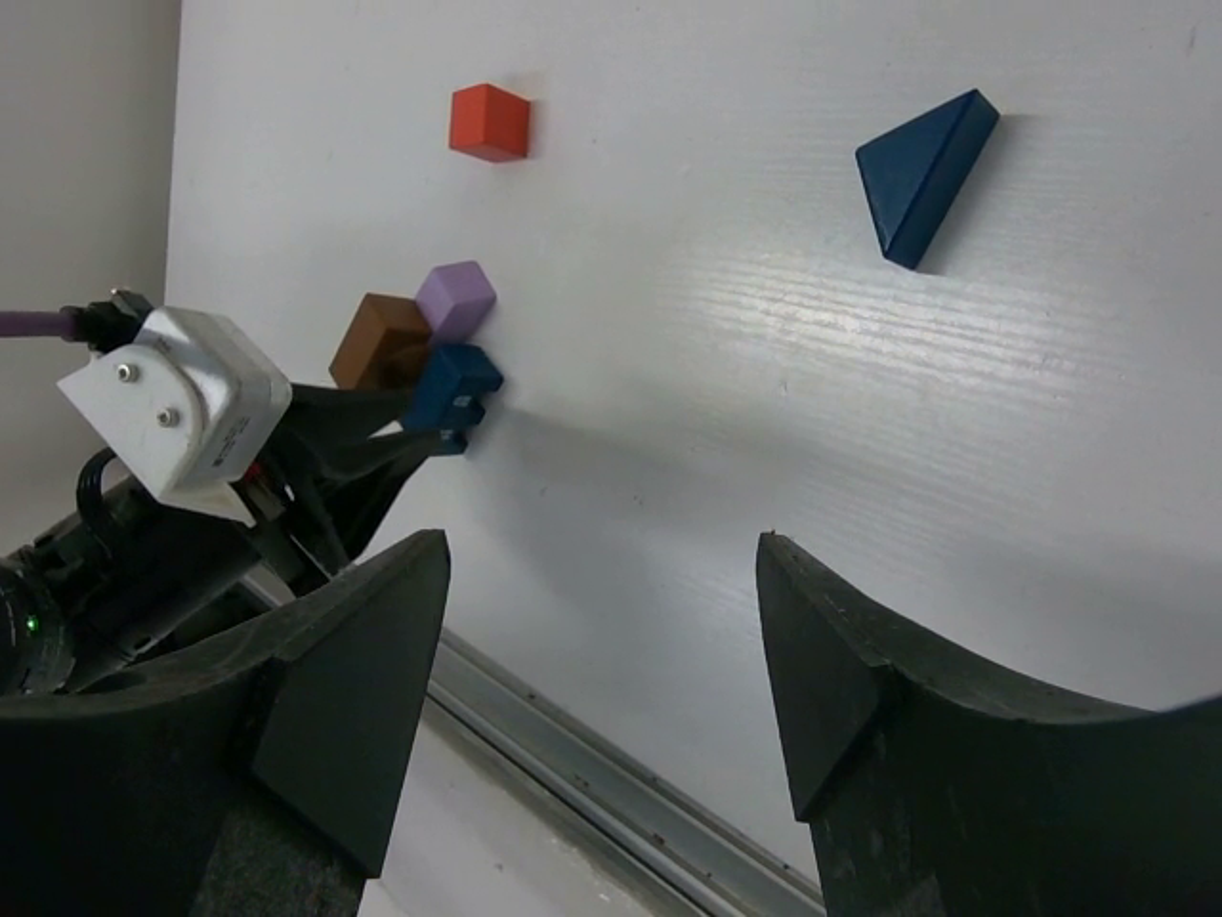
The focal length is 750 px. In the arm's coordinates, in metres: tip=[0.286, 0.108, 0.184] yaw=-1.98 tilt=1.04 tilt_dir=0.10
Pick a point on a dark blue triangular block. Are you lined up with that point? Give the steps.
Dark blue triangular block: at (927, 172)
Where the gripper would land if it went straight down: (906, 500)
Error right in the picture: about 0.018 m
Error up in the picture: about 0.109 m
Picture right, in the arm's axes = (cos(yaw), sin(yaw)) = (cos(-1.98), sin(-1.98)) = (-0.398, -0.917)
Picture up, in the arm's axes = (-sin(yaw), cos(yaw)) = (0.917, -0.398)
Move = error right * picture right + error up * picture up = 0.018 * (-0.398, -0.917) + 0.109 * (0.917, -0.398) = (0.093, -0.060) m
Target = tip + move = (0.286, 0.108) + (0.093, -0.060) = (0.379, 0.048) m
Distance to move = sqrt(0.093^2 + (-0.060)^2) = 0.111 m
Lined up (within 0.02 m)? 0.111 >= 0.02, so no
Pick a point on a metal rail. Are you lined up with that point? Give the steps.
Metal rail: at (611, 784)
Where the gripper would land if it went straight down: (906, 500)
Error right in the picture: about -0.154 m
Error up in the picture: about -0.157 m
Picture right, in the arm's axes = (cos(yaw), sin(yaw)) = (cos(-1.98), sin(-1.98)) = (-0.398, -0.917)
Picture up, in the arm's axes = (-sin(yaw), cos(yaw)) = (0.917, -0.398)
Move = error right * picture right + error up * picture up = -0.154 * (-0.398, -0.917) + (-0.157) * (0.917, -0.398) = (-0.083, 0.204) m
Target = tip + move = (0.286, 0.108) + (-0.083, 0.204) = (0.203, 0.312) m
Distance to move = sqrt((-0.083)^2 + 0.204^2) = 0.220 m
Lined up (within 0.02 m)? 0.220 >= 0.02, so no
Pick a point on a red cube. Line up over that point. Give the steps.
Red cube: at (491, 121)
Where the gripper would land if it went straight down: (906, 500)
Error right in the picture: about -0.197 m
Error up in the picture: about 0.183 m
Picture right, in the arm's axes = (cos(yaw), sin(yaw)) = (cos(-1.98), sin(-1.98)) = (-0.398, -0.917)
Picture up, in the arm's axes = (-sin(yaw), cos(yaw)) = (0.917, -0.398)
Move = error right * picture right + error up * picture up = -0.197 * (-0.398, -0.917) + 0.183 * (0.917, -0.398) = (0.246, 0.108) m
Target = tip + move = (0.286, 0.108) + (0.246, 0.108) = (0.532, 0.216) m
Distance to move = sqrt(0.246^2 + 0.108^2) = 0.269 m
Lined up already (within 0.02 m)? 0.269 >= 0.02, so no
